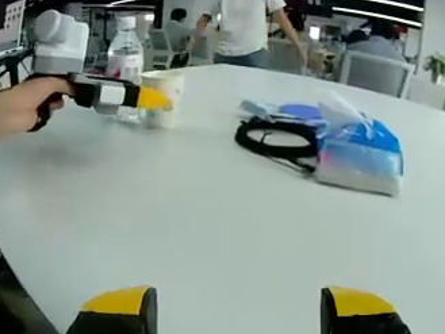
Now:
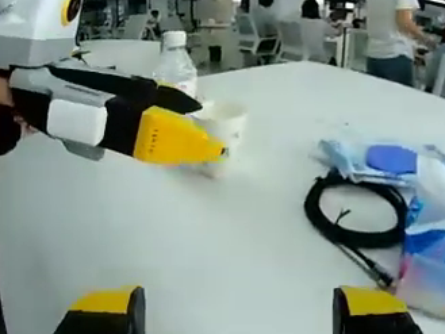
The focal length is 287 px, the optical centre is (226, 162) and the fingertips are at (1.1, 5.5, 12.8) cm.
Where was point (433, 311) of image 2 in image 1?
[353, 186]
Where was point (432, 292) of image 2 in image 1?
[346, 169]
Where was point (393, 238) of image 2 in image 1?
[310, 152]
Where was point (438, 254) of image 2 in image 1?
[343, 138]
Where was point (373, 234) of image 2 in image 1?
[293, 148]
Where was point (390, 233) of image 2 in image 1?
[306, 148]
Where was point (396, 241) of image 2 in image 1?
[313, 153]
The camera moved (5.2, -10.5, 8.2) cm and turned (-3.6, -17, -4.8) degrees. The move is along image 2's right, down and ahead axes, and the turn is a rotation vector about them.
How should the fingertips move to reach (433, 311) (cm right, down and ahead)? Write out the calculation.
Same point in image 1: (353, 186)
Lens distortion: too large to triangulate
Depth ≈ 16.9 cm
Right of the camera ≈ 17.3 cm
Down from the camera ≈ 12.5 cm
From the fingertips = (right, down, depth) - fingertips = (17.3, 12.5, 16.9) - (1.1, 5.5, 12.8) = (16.2, 7.0, 4.1) cm
Would closing now pinch that exact spot? no
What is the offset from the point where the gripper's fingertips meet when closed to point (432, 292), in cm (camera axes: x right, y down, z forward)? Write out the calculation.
Same point in image 1: (346, 169)
Lens distortion: too large to triangulate
Depth ≈ 17.0 cm
Right of the camera ≈ 16.6 cm
Down from the camera ≈ 10.5 cm
From the fingertips = (right, down, depth) - fingertips = (16.6, 10.5, 17.0) - (1.1, 5.5, 12.8) = (15.5, 5.0, 4.2) cm
Would closing now pinch that exact spot? no
